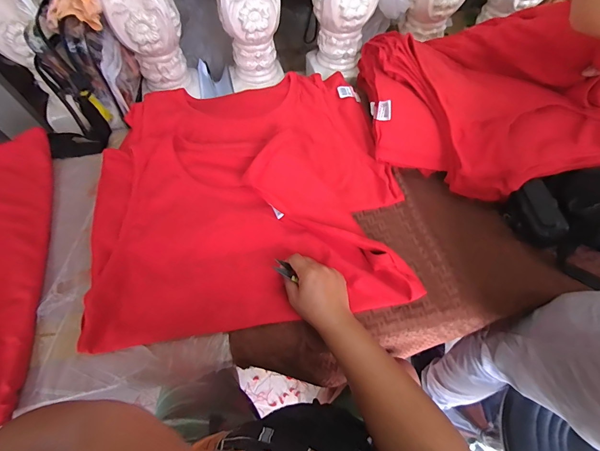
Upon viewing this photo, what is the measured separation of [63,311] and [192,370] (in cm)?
22.1

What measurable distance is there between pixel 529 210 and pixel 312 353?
414mm

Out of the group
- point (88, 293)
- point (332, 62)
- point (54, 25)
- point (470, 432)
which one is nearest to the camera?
point (88, 293)

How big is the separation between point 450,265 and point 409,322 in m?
0.112

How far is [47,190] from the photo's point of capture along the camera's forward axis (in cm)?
58.5

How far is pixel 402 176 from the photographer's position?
597 mm

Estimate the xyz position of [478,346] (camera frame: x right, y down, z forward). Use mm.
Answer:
(356, 242, 642)

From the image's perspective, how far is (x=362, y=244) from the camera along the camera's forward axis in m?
0.489

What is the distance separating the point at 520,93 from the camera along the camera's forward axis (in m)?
0.607

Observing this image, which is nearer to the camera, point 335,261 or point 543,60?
point 335,261

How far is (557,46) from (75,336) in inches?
35.41

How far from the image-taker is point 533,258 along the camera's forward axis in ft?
1.719

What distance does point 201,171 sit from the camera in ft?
1.936

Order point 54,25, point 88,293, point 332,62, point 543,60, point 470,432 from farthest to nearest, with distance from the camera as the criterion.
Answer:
point 470,432 > point 332,62 > point 543,60 > point 54,25 > point 88,293

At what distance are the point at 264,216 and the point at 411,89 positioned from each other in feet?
1.221

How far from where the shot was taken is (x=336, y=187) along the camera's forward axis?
57.6cm

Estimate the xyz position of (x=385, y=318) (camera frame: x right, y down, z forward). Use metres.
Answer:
(0.123, 0.135, 0.466)

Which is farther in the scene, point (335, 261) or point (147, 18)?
point (147, 18)

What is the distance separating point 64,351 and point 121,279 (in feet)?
0.380

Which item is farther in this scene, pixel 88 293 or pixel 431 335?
pixel 431 335

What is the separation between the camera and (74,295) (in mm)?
487

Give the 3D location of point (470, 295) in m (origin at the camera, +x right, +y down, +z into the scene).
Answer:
(0.256, 0.105, 0.482)

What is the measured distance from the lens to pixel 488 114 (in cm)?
54.8
